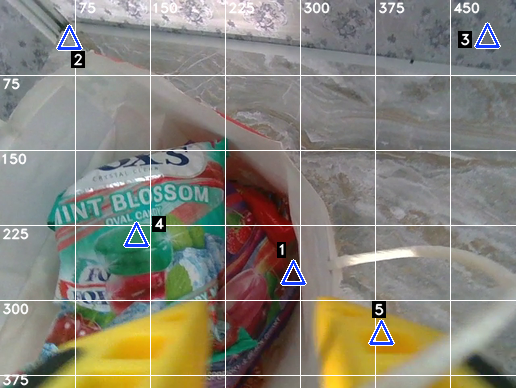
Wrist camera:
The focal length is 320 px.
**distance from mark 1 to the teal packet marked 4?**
About 134 millimeters

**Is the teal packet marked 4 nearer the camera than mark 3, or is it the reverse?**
The teal packet marked 4

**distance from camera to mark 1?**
About 262 millimeters

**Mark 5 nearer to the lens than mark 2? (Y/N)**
Y

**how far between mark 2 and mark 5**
About 687 millimeters

